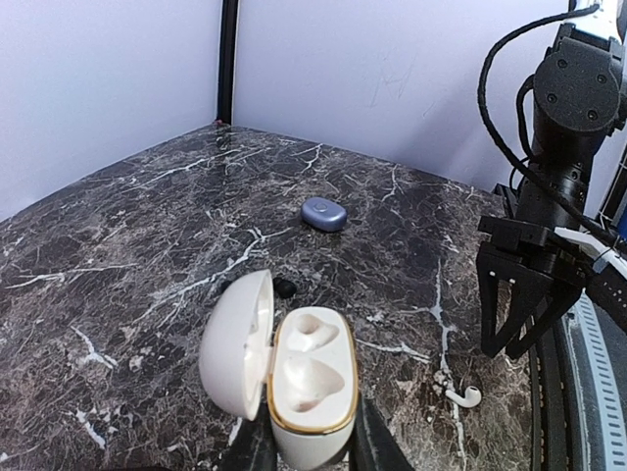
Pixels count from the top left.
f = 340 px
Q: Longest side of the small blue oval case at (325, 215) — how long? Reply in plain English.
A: I make the small blue oval case at (325, 215) about 61 millimeters.
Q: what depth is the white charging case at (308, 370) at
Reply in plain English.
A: 84 millimeters from the camera.
